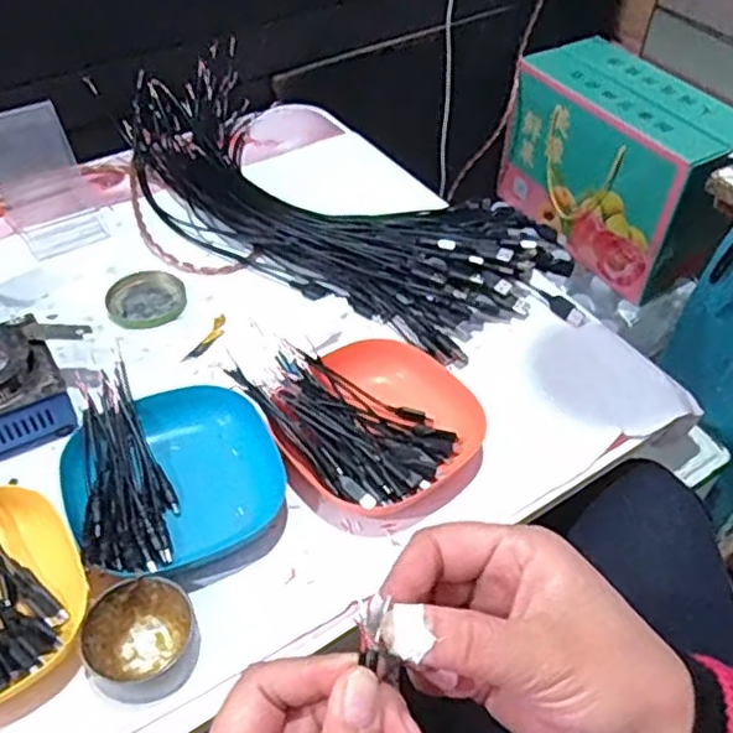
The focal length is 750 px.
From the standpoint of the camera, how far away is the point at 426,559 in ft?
0.940

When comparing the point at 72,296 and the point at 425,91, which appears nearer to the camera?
the point at 72,296

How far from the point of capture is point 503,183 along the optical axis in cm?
122.7

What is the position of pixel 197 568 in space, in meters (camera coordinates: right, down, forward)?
(-0.108, 0.129, 0.481)

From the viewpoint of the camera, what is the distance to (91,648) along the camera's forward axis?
43.0 cm

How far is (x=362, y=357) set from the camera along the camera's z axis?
58.0 centimetres

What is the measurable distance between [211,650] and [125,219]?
0.450 metres

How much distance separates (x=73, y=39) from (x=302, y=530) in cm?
55.6

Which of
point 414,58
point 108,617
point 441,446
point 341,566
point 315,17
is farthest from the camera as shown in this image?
point 414,58

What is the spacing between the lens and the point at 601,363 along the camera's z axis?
0.614 meters

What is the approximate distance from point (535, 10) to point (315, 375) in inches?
29.74

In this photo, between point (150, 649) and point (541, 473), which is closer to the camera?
point (150, 649)

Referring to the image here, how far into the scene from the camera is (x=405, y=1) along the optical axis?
0.915 meters

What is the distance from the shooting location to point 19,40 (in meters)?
0.722

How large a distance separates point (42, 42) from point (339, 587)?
23.70 inches

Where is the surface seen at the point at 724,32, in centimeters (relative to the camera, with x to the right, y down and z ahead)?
(47.3, -44.0, 99.4)

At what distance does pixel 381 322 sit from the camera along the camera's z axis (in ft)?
2.115

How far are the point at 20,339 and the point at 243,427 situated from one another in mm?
172

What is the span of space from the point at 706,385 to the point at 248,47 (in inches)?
26.31

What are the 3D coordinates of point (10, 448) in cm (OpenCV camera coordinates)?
(-24.1, 5.6, 51.1)

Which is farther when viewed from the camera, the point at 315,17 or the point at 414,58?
the point at 414,58

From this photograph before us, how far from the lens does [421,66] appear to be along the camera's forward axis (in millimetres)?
1017

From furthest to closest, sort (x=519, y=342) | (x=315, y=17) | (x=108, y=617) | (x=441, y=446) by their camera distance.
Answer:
(x=315, y=17) > (x=519, y=342) > (x=441, y=446) > (x=108, y=617)
